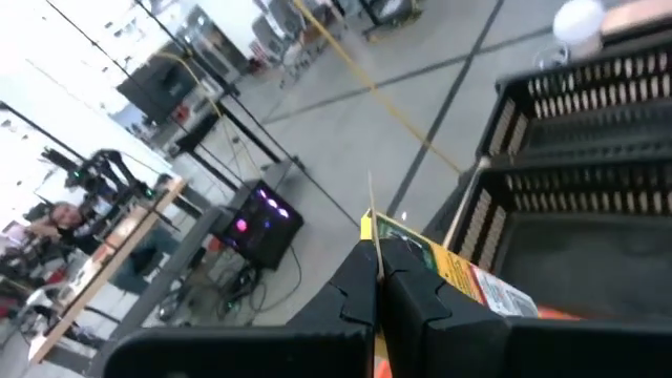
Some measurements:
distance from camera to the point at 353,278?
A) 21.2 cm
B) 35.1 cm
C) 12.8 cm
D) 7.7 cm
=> D)
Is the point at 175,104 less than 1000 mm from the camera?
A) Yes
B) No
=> B)
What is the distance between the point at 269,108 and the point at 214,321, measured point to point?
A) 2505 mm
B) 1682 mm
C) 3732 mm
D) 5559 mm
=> C)
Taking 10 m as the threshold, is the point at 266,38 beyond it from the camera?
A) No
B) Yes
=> A)
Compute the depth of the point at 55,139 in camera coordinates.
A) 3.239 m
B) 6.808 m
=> A)
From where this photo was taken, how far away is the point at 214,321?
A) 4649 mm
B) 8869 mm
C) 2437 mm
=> C)
